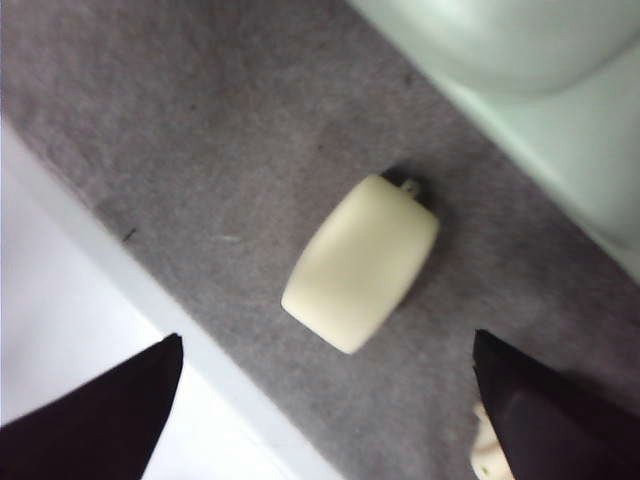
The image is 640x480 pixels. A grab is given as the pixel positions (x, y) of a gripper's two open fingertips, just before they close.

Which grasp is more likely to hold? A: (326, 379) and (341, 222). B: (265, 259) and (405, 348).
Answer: B

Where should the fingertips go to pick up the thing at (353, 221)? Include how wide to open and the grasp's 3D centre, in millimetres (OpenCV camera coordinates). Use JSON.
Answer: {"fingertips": [[303, 212], [428, 300]], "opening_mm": 58, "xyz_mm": [14, 7, 172]}

